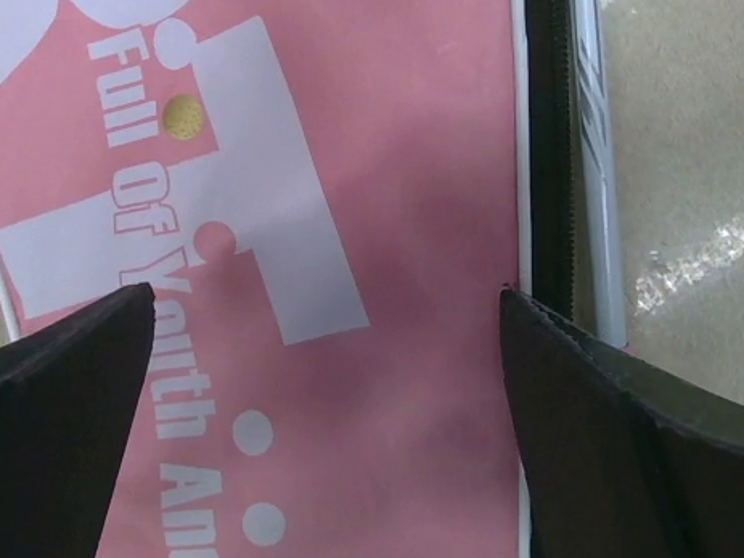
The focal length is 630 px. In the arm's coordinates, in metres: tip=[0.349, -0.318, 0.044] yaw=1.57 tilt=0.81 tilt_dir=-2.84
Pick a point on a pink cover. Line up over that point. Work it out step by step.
Pink cover: at (365, 52)
Where the gripper would land: (336, 296)
Gap right in the picture ≈ 0.008 m
Gap up in the picture ≈ 0.059 m
Picture right, in the arm's axes = (cos(yaw), sin(yaw)) = (cos(1.57), sin(1.57)) = (0.001, 1.000)
Picture up, in the arm's axes = (-sin(yaw), cos(yaw)) = (-1.000, 0.001)
Move = gap right × picture right + gap up × picture up = 0.008 × (0.001, 1.000) + 0.059 × (-1.000, 0.001) = (-0.059, 0.008) m
Target = tip + move = (0.349, -0.318) + (-0.059, 0.008) = (0.290, -0.310) m
Length of the move = √((-0.059)² + 0.008²) = 0.060 m
Lined up already (within 0.02 m)? 0.060 ≥ 0.02, so no
